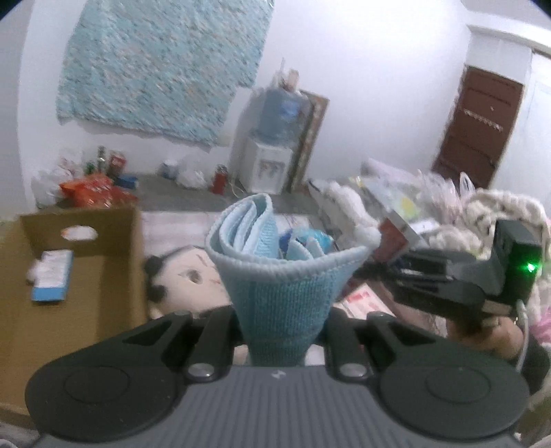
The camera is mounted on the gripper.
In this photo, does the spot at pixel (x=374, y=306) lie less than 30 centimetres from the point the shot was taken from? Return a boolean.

False

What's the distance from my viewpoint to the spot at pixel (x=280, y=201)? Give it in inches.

Around 72 inches

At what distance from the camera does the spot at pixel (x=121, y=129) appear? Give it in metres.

Around 1.43 metres

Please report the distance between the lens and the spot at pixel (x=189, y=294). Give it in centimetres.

Around 32 centimetres

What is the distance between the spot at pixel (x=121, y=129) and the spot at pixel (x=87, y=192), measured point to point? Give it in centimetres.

Around 60 centimetres

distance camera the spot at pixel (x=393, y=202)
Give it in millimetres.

Around 728 millimetres

